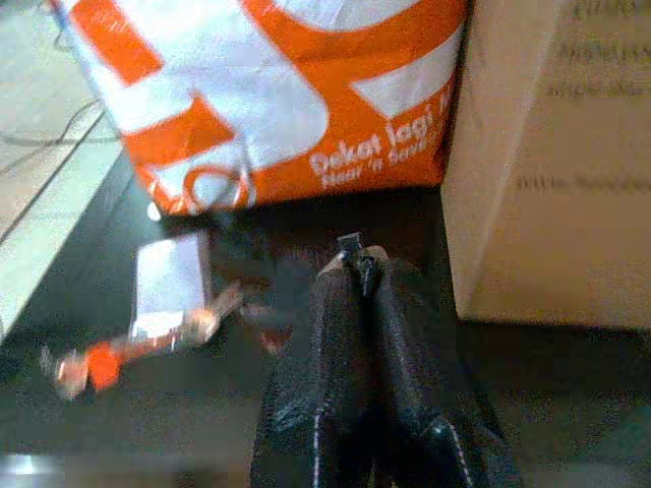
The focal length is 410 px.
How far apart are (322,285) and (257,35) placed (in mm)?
222

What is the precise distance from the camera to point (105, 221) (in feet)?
1.314

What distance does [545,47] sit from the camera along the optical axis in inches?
5.71

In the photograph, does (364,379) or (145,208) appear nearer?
(364,379)

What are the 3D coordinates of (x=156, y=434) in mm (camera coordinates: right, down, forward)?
(-104, 122, 255)

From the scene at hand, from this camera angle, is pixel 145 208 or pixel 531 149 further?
pixel 145 208

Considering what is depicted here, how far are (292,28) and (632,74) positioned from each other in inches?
7.09

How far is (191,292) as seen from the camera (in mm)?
325

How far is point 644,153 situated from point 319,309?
0.524ft

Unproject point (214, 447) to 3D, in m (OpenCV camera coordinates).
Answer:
(-0.066, 0.126, 0.247)

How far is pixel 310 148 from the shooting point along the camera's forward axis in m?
0.309

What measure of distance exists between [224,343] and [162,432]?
0.066 m

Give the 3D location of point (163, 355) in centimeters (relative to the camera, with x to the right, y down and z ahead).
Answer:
(-11.3, 8.2, 28.9)

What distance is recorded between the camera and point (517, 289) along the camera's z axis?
233 mm

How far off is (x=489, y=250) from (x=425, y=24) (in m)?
0.145

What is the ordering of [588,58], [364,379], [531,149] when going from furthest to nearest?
[531,149] > [588,58] > [364,379]

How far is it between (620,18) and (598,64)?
0.047 ft

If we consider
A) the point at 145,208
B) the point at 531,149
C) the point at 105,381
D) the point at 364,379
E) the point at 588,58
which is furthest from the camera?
the point at 145,208

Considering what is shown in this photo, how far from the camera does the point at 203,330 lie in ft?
0.969

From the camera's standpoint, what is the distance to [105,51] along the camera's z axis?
0.929ft

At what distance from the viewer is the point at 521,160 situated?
6.82 inches

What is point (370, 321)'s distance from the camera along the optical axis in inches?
3.05

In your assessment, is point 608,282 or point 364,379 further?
point 608,282
